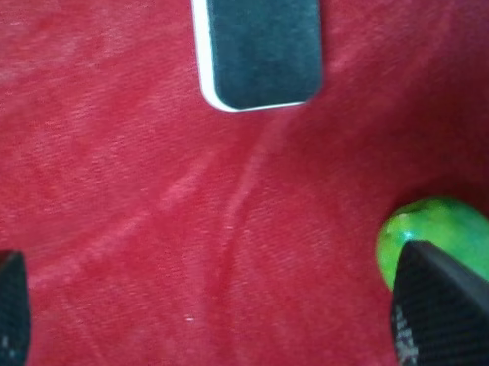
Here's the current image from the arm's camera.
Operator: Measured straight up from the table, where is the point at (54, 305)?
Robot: ~0 millimeters
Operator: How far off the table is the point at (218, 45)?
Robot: ~31 millimeters
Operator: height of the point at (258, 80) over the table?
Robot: ~31 millimeters
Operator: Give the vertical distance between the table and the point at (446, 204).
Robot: ~30 millimeters
